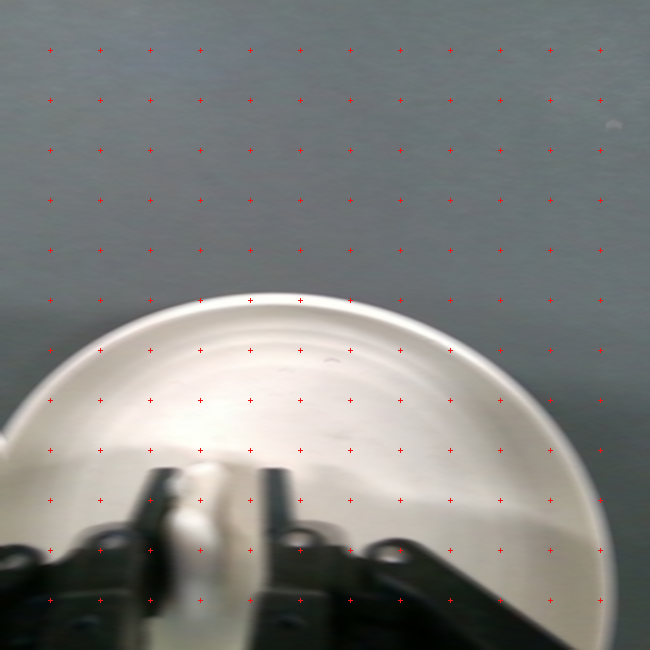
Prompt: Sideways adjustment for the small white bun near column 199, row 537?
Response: left by 3 millimeters

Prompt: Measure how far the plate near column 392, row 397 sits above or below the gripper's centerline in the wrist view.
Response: up by 36 millimeters

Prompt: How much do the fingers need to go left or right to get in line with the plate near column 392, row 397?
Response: right by 54 millimeters

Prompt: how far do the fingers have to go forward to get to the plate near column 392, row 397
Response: roughly 14 millimeters

